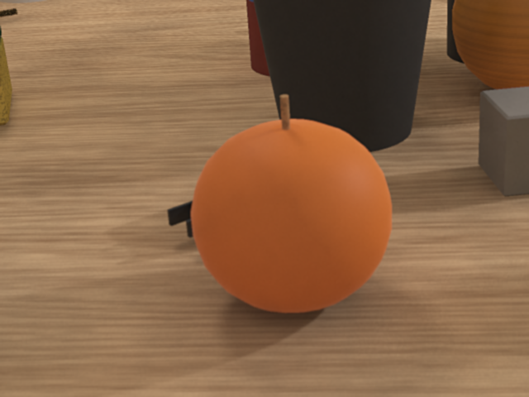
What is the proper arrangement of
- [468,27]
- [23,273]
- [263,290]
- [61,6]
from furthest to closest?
[61,6] → [468,27] → [23,273] → [263,290]

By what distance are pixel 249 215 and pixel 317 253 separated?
2.2cm

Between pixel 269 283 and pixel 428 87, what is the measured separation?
0.803 ft

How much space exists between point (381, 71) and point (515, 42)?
74mm

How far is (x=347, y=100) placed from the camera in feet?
1.295

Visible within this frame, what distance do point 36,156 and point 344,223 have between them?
211mm

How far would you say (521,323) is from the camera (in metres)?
0.279

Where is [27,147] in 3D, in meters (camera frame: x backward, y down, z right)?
(-0.443, -0.024, -0.111)

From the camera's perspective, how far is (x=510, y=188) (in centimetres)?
35.7

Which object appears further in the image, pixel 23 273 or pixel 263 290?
pixel 23 273

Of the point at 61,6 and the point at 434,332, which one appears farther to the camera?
the point at 61,6

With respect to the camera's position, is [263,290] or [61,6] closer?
[263,290]

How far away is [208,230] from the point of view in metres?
0.274

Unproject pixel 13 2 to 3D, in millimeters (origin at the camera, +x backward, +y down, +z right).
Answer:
(-739, -154, -196)

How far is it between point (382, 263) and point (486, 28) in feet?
0.526

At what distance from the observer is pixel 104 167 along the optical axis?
414 millimetres

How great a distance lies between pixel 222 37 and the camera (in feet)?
1.974

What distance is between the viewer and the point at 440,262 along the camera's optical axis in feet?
1.038

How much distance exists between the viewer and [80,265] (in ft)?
1.088

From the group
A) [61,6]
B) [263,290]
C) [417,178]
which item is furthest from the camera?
[61,6]

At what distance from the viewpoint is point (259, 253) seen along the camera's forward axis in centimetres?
26.5

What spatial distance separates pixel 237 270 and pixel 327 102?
0.472ft

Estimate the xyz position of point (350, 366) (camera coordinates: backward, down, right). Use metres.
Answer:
(-0.266, 0.047, 0.024)
